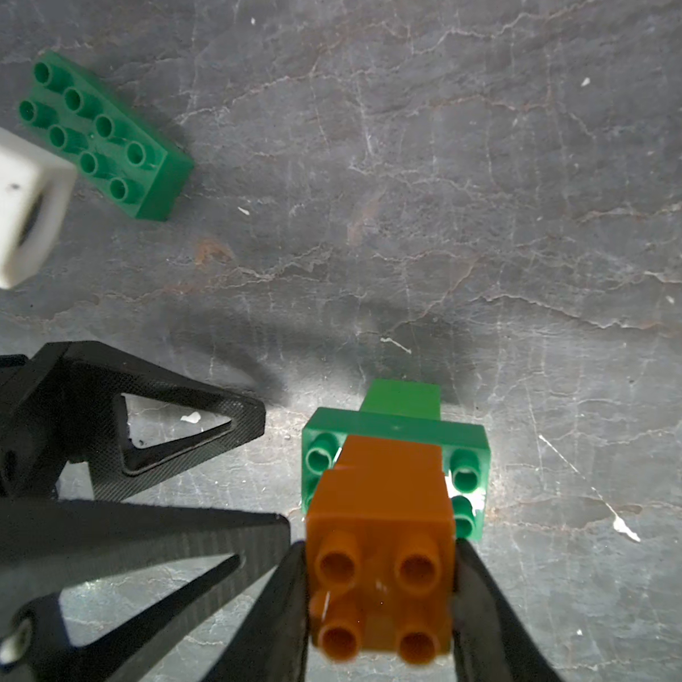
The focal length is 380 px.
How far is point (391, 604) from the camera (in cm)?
8.3
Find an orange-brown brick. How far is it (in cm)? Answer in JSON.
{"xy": [382, 527], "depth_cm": 8.3}
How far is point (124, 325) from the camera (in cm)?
19.8
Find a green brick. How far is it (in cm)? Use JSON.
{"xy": [90, 129], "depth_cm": 16.2}
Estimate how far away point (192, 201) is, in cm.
18.0
